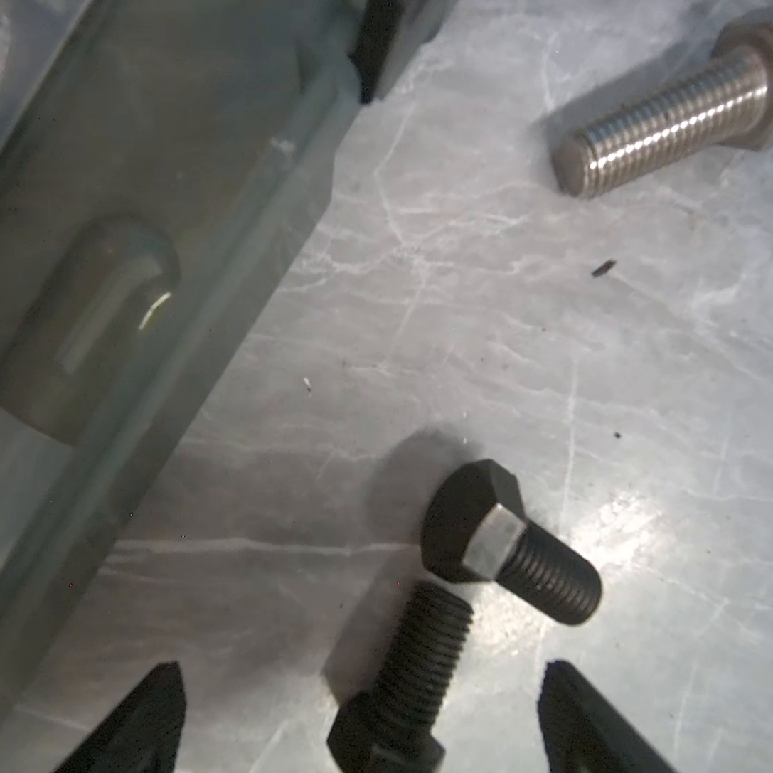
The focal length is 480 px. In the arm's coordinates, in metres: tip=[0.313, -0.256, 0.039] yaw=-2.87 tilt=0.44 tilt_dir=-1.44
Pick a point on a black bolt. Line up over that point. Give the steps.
Black bolt: pixel (383, 748)
Where the gripper would land: (352, 632)
Offset right in the picture ≈ 0.006 m
Offset up in the picture ≈ -0.013 m
Picture right, in the arm's axes = (cos(yaw), sin(yaw)) = (cos(-2.87), sin(-2.87)) = (-0.963, -0.268)
Picture up, in the arm's axes = (-sin(yaw), cos(yaw)) = (0.268, -0.963)
Move = offset right * picture right + offset up * picture up = 0.006 * (-0.963, -0.268) + (-0.013) * (0.268, -0.963) = (-0.009, 0.011) m
Target = tip + move = (0.313, -0.256) + (-0.009, 0.011) = (0.304, -0.245) m
Distance to move = sqrt((-0.009)^2 + 0.011^2) = 0.014 m
Lined up before the move (within 0.02 m)? 0.014 < 0.02, so yes
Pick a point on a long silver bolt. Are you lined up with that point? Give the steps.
Long silver bolt: pixel (753, 96)
Where the gripper would land: (352, 632)
Offset right in the picture ≈ 0.083 m
Offset up in the picture ≈ 0.114 m
Picture right, in the arm's axes = (cos(yaw), sin(yaw)) = (cos(-2.87), sin(-2.87)) = (-0.963, -0.268)
Picture up, in the arm's axes = (-sin(yaw), cos(yaw)) = (0.268, -0.963)
Move = offset right * picture right + offset up * picture up = 0.083 * (-0.963, -0.268) + 0.114 * (0.268, -0.963) = (-0.049, -0.132) m
Target = tip + move = (0.313, -0.256) + (-0.049, -0.132) = (0.264, -0.388) m
Distance to move = sqrt((-0.049)^2 + (-0.132)^2) = 0.141 m
Lined up (within 0.02 m)? 0.141 >= 0.02, so no
